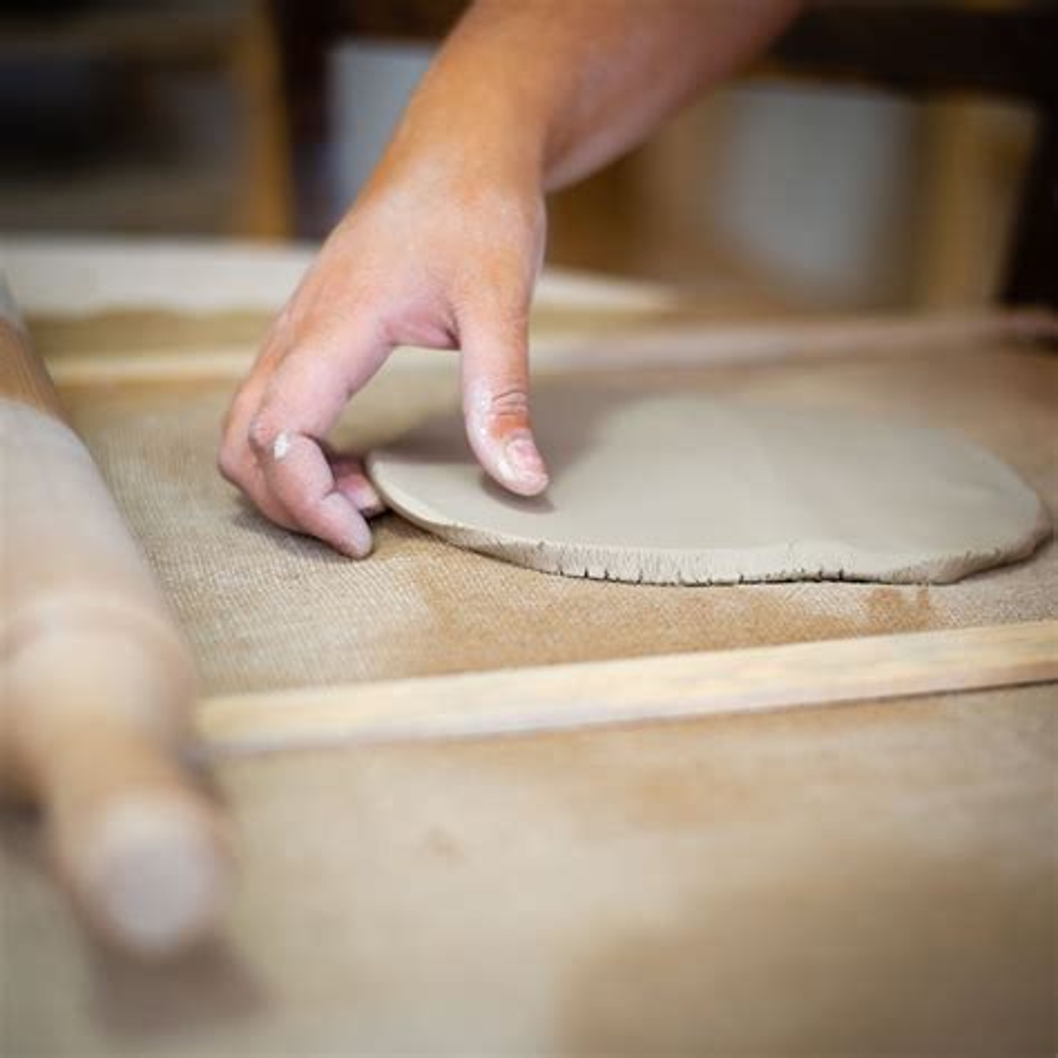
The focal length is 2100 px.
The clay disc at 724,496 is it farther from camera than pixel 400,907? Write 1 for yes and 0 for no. 1
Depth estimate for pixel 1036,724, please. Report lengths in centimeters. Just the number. 61.0
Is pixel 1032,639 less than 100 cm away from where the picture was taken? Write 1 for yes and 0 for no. 1
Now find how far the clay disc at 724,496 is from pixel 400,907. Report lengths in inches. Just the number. 9.1
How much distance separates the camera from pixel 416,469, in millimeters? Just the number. 730
